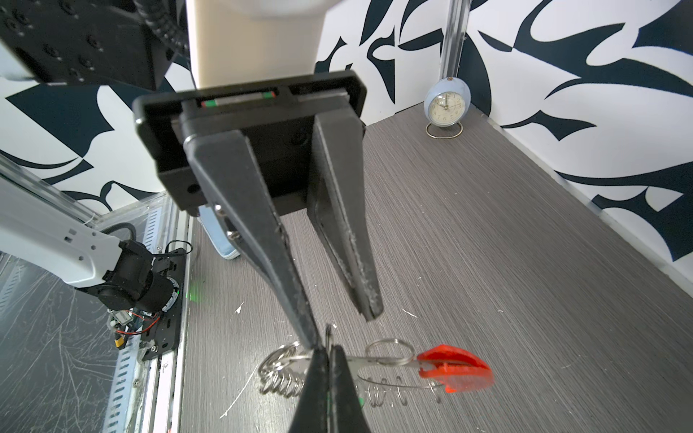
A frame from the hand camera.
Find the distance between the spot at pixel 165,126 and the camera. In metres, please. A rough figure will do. about 0.10 m
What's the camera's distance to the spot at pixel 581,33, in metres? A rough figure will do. about 0.36 m
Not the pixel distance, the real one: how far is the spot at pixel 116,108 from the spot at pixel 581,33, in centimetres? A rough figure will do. about 83 cm
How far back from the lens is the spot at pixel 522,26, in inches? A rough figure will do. about 17 in
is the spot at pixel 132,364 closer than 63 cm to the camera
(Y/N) Y
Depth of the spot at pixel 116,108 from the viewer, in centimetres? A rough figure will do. about 50 cm
